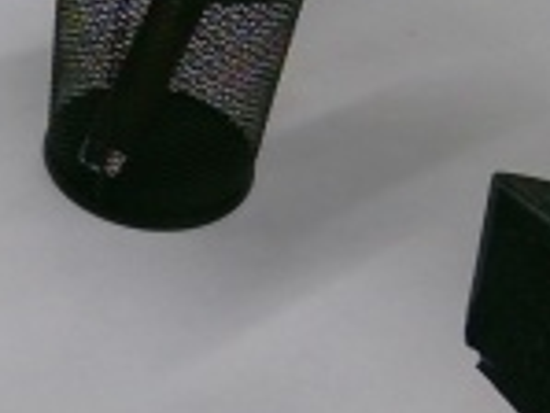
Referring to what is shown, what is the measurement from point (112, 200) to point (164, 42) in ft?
0.22

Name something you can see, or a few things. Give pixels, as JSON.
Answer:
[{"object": "mesh cup", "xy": [167, 68]}]

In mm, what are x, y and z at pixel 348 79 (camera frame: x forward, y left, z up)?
(391, -33, 60)

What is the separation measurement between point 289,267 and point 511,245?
0.619ft

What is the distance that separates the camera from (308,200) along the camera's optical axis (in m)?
0.32

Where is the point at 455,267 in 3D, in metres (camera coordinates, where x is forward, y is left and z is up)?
(0.311, -0.064, -0.023)

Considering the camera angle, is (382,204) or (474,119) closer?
(382,204)

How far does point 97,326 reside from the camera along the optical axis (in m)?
0.25

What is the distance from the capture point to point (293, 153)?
339 mm

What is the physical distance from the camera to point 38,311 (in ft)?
0.81

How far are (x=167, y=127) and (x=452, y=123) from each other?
0.17m

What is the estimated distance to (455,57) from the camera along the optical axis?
42.9 cm

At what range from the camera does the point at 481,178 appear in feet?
1.17

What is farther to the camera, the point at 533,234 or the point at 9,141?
the point at 9,141

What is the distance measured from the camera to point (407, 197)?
1.100 feet

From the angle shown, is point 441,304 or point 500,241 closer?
point 500,241

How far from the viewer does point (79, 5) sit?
0.24 metres

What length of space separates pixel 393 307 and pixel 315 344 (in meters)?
0.04
